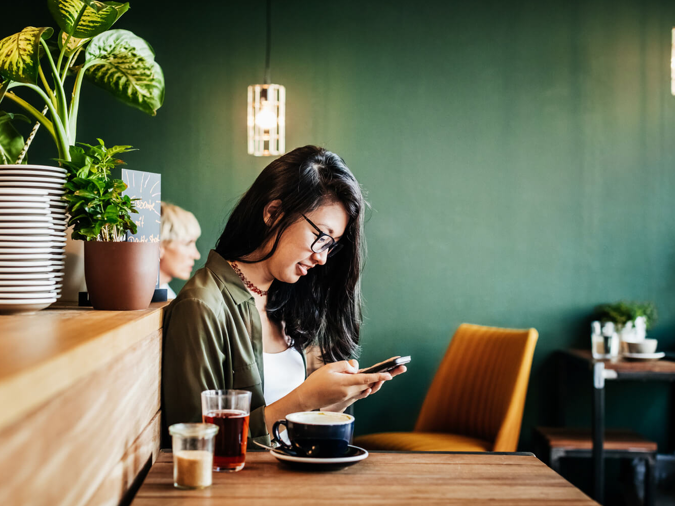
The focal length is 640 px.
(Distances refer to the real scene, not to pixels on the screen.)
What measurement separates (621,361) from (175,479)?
274 cm

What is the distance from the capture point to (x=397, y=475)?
108 centimetres

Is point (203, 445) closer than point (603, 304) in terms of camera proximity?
Yes

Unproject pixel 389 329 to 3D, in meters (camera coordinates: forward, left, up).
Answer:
(3.80, -0.31, -0.46)

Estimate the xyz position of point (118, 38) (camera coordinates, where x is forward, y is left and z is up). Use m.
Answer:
(1.63, 0.56, 0.55)

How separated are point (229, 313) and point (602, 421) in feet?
7.33

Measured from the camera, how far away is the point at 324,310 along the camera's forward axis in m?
1.98

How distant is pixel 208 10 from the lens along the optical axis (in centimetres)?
378

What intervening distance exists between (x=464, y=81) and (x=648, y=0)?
4.03 ft

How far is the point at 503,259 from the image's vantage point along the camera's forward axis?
3.80 metres

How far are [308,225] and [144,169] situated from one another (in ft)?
7.92

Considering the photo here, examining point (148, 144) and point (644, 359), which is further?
point (148, 144)

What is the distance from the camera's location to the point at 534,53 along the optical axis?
3.83 metres

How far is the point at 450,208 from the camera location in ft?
12.5

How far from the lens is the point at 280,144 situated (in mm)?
3462

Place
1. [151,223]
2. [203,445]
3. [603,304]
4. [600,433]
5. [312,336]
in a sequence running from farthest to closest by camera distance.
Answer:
[603,304] → [600,433] → [312,336] → [151,223] → [203,445]

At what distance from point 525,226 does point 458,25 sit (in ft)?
4.21

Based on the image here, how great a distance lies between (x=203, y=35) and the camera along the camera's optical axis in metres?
3.79

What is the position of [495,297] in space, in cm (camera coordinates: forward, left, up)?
(380, -95, -27)

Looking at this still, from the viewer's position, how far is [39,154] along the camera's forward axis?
12.4 ft

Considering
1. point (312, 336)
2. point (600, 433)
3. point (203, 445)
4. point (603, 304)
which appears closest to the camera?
point (203, 445)

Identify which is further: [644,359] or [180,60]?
[180,60]

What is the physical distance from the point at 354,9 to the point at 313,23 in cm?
26
